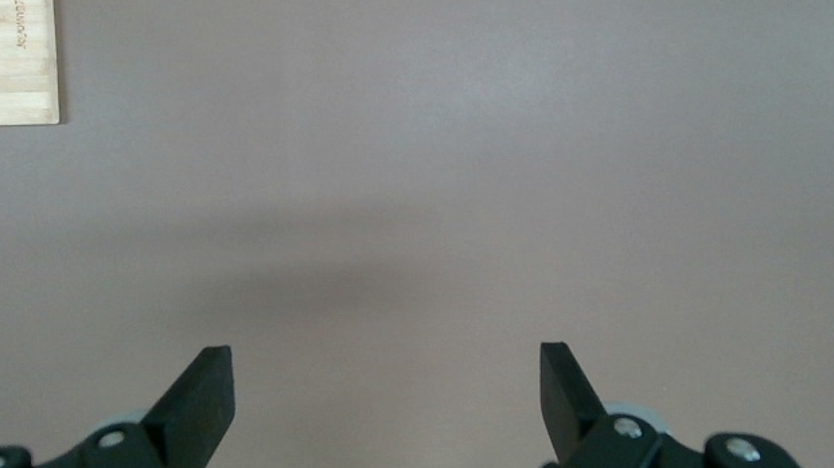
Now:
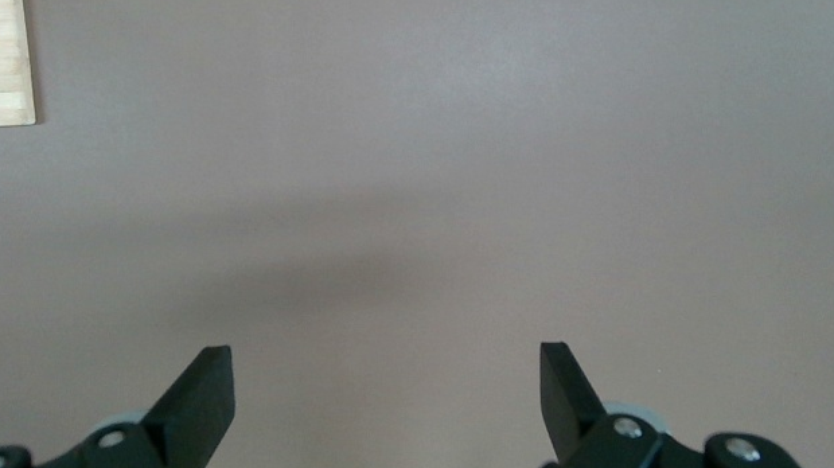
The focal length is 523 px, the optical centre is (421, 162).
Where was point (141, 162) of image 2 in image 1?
[161, 164]
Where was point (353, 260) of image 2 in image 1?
[365, 267]
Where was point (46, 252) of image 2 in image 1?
[63, 249]
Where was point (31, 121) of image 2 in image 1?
[55, 121]
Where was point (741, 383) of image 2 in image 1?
[743, 401]
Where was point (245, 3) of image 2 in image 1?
[270, 12]
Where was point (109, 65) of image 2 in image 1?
[134, 68]
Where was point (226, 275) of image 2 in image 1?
[240, 278]
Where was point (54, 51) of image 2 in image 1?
[81, 53]
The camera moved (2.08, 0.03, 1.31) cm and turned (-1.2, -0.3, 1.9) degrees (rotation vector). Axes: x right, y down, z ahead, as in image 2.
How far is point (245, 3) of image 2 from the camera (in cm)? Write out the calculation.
In image 1: (270, 12)
Lens distortion: small
Without the rotation = (270, 12) rotated by (1.2, 0.3, -1.9) degrees = (267, 5)
Disparity in x = 267 - 245 = 22 px
Pixels from centre = 267 - 421 = -154 px
Depth = (focal length * move right - pixels from centre * move ahead) / disparity = (523 * 2.08 - (-154) * 1.31) / 22 = (1087.84 - (-201.74)) / 22 = 1289.58 / 22 = 58.6 cm
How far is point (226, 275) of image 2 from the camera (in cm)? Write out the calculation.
In image 1: (240, 278)
Lens distortion: small
Without the rotation = (240, 278) rotated by (1.2, 0.3, -1.9) degrees = (248, 272)
Disparity in x = 248 - 226 = 22 px
Pixels from centre = 248 - 421 = -173 px
Depth = (focal length * move right - pixels from centre * move ahead) / disparity = (523 * 2.08 - (-173) * 1.31) / 22 = (1087.84 - (-226.63)) / 22 = 1314.47 / 22 = 59.7 cm
